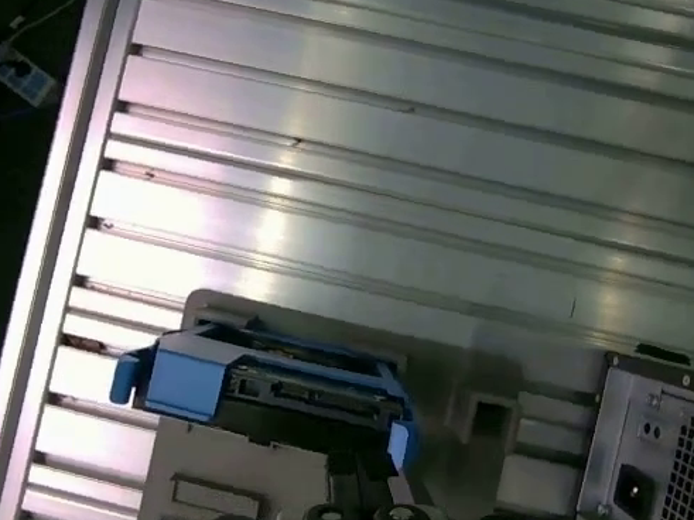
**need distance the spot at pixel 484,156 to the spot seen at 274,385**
230 millimetres or so.

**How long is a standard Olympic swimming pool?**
50 metres

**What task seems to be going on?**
A robot or hand-held gripper seems to be working with computer parts on a workbench.

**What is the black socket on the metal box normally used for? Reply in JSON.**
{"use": "connecting a power cord"}

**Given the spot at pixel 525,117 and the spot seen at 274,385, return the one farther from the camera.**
It would be the spot at pixel 525,117.

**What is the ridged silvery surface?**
It is a slotted metal work table.

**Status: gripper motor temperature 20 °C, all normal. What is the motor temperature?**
20 °C

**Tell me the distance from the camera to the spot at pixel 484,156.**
The camera is 371 millimetres from the spot at pixel 484,156.

